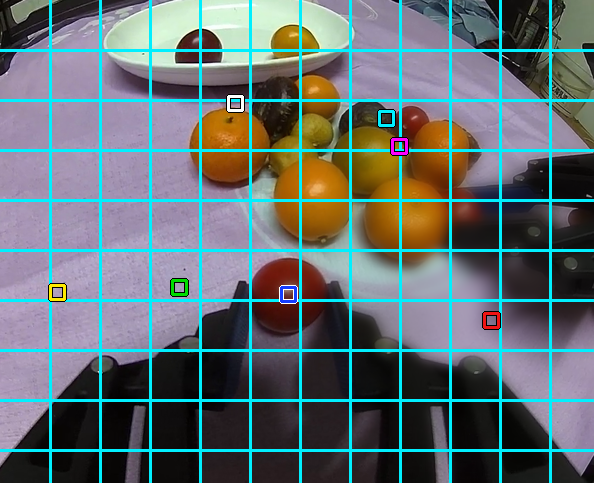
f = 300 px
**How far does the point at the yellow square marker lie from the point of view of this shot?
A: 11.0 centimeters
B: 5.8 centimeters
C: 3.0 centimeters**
A

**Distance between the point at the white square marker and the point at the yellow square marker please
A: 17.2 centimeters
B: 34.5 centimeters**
A

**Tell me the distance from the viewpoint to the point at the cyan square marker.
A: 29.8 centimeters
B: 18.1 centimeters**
B

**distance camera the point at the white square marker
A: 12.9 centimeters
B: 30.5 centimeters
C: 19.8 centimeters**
C

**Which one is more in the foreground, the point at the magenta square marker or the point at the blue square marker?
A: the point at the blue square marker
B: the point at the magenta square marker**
A

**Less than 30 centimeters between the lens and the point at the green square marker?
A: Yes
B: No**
A

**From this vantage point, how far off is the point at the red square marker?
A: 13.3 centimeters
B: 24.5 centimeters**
A

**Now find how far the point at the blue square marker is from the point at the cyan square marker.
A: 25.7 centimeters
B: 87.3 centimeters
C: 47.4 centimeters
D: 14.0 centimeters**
D

